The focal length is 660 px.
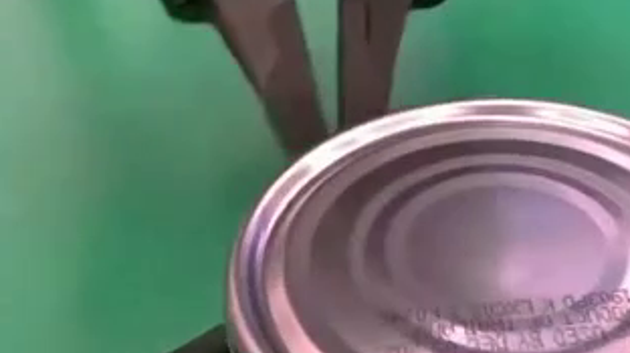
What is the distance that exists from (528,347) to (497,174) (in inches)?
1.29

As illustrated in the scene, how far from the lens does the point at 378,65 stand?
5.41 inches

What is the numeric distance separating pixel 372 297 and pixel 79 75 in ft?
0.615

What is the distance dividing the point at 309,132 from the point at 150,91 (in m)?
0.100

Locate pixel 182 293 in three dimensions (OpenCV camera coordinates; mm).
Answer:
(-27, 25, 144)

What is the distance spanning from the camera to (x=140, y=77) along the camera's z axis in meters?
0.236

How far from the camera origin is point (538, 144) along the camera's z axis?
102mm

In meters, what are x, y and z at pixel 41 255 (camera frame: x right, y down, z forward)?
(-0.061, 0.018, 0.162)

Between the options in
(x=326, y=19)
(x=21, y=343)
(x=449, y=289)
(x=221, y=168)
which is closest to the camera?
(x=449, y=289)

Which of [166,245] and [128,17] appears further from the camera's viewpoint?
[128,17]

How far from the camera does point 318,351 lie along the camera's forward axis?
0.255 ft

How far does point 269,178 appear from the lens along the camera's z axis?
175mm

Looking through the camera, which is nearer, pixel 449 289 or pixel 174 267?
pixel 449 289

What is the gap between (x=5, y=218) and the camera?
0.580 feet

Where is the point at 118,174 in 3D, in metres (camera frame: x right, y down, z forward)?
(-0.051, 0.000, 0.187)

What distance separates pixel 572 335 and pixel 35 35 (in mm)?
257

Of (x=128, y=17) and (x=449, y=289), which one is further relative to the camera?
(x=128, y=17)

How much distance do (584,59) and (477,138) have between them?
0.125m

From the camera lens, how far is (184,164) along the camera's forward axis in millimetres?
186

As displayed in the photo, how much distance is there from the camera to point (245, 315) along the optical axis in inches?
3.32

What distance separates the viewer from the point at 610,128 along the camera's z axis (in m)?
0.103

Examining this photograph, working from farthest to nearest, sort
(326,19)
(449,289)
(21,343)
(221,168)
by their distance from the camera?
1. (326,19)
2. (221,168)
3. (21,343)
4. (449,289)

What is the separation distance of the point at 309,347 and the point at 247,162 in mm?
109
